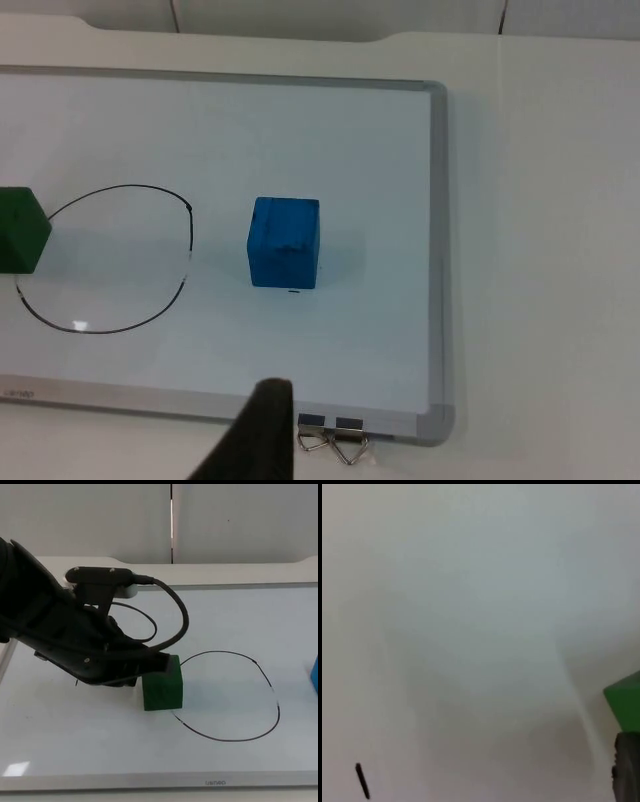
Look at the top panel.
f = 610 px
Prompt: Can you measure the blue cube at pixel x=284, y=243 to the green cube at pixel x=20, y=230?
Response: The direct distance between the blue cube at pixel x=284, y=243 and the green cube at pixel x=20, y=230 works out to 21.1 centimetres.

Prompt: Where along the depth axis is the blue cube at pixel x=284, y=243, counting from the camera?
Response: The blue cube at pixel x=284, y=243 sits 44.2 centimetres from the camera.

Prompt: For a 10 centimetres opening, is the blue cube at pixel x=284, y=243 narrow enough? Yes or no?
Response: yes

